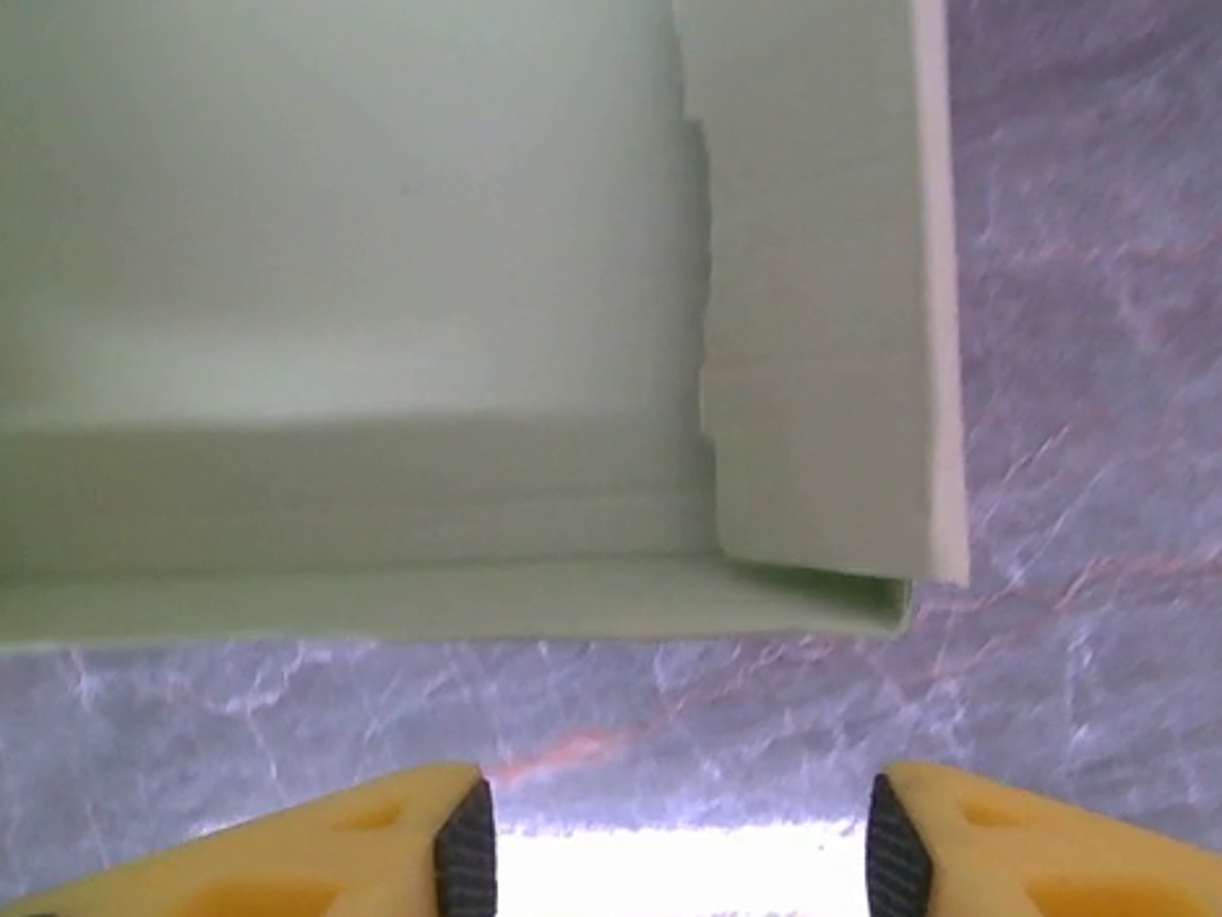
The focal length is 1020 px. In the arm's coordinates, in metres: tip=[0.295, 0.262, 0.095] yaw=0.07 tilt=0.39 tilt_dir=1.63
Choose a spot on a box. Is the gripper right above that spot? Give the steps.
Box: at (397, 222)
Spot straight below the gripper: (679, 639)
Error right in the picture ≈ -0.047 m
Error up in the picture ≈ 0.063 m
Picture right, in the arm's axes = (cos(yaw), sin(yaw)) = (cos(0.07), sin(0.07)) = (0.998, 0.070)
Picture up, in the arm's axes = (-sin(yaw), cos(yaw)) = (-0.070, 0.998)
Move = error right * picture right + error up * picture up = -0.047 * (0.998, 0.070) + 0.063 * (-0.070, 0.998) = (-0.051, 0.060) m
Target = tip + move = (0.295, 0.262) + (-0.051, 0.060) = (0.244, 0.322) m
Distance to move = sqrt((-0.051)^2 + 0.060^2) = 0.079 m
Lined up (within 0.02 m)? 0.079 >= 0.02, so no
